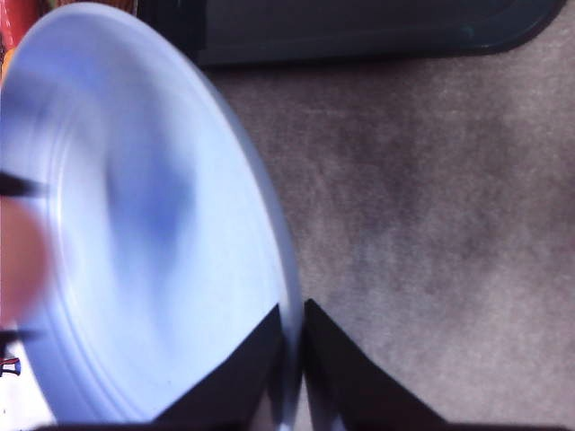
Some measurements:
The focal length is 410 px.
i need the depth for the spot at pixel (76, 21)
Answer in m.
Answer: Around 0.135 m
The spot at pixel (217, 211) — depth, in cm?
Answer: Around 14.2 cm
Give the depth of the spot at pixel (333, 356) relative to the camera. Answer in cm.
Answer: Around 8.7 cm
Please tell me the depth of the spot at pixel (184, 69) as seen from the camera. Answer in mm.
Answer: Around 98 mm
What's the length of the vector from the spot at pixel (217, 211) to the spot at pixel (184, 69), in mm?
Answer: Around 55 mm
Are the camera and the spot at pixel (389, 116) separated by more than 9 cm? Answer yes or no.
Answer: Yes
